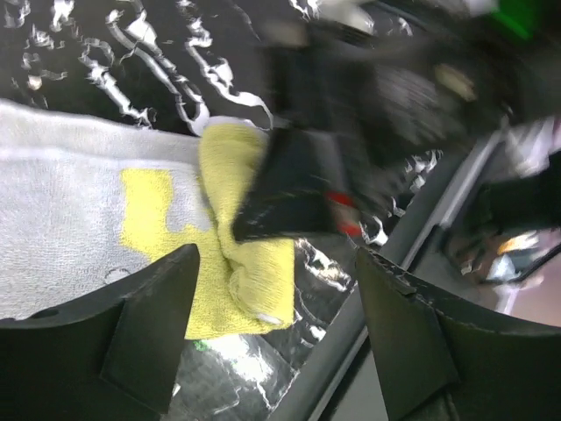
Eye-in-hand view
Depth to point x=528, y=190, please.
Its depth is about 334 millimetres.
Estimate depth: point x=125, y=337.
82 millimetres, roughly.
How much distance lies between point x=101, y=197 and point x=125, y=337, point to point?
Straight line: 150 millimetres.
